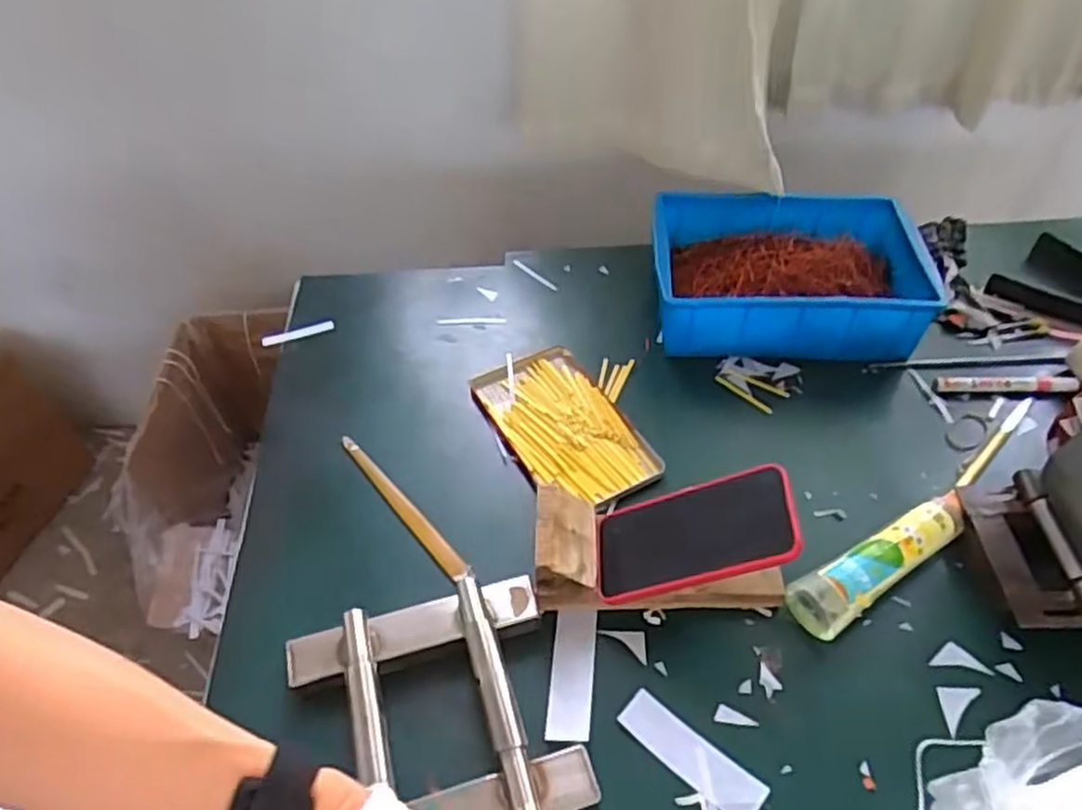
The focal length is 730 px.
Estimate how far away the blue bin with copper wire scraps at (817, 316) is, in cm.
82.2
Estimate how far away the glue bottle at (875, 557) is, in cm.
61.0
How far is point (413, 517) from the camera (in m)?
0.668
